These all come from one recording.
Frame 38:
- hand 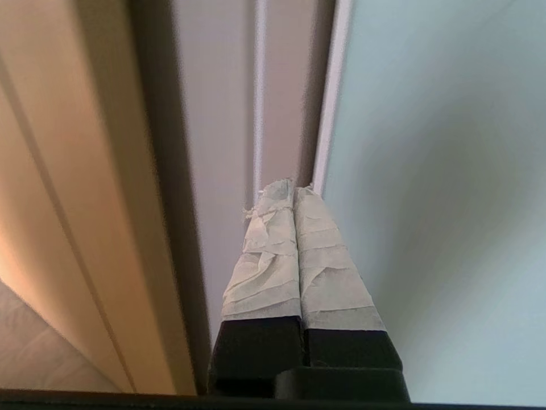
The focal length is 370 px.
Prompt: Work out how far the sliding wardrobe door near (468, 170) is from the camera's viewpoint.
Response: About 30.4 centimeters.

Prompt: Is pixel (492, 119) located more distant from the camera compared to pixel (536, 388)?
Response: Nope.

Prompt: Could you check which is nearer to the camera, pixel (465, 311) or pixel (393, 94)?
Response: Pixel (393, 94).

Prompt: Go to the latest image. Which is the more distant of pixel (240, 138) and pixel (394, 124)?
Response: Pixel (240, 138).

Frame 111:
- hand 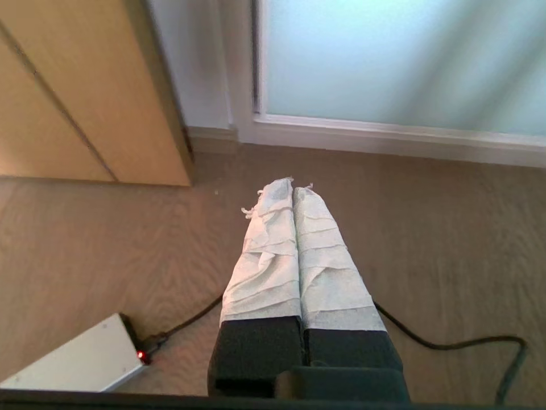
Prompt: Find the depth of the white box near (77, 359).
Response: About 58.2 centimeters.

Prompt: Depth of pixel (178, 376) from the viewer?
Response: About 62.6 centimeters.

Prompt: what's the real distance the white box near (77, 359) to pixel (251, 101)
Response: About 54.3 centimeters.

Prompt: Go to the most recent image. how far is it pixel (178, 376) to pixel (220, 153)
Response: About 45.5 centimeters.

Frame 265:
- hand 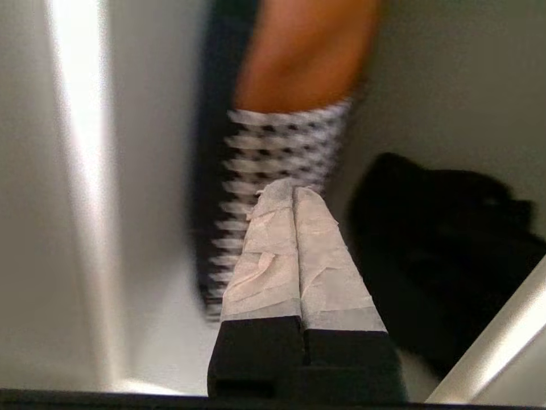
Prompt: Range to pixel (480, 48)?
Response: About 55.8 centimeters.

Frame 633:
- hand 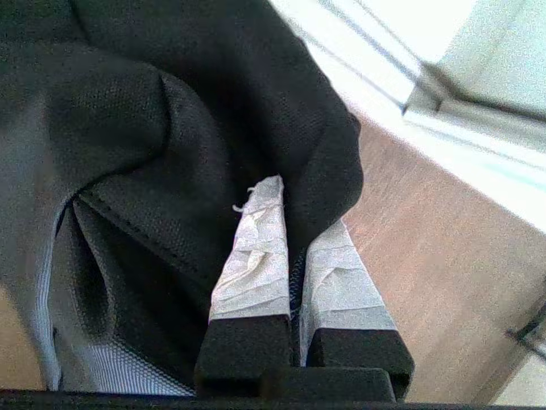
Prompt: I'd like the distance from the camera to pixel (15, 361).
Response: About 48.2 centimeters.

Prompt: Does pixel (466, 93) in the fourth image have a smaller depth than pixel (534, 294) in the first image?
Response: Nope.

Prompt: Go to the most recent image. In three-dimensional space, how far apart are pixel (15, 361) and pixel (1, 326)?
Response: About 6.6 centimeters.

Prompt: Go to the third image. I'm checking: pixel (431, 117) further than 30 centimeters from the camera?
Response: Yep.

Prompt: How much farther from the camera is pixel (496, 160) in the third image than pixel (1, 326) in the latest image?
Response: 18.5 centimeters.

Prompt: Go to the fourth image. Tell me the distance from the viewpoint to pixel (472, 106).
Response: About 51.8 centimeters.

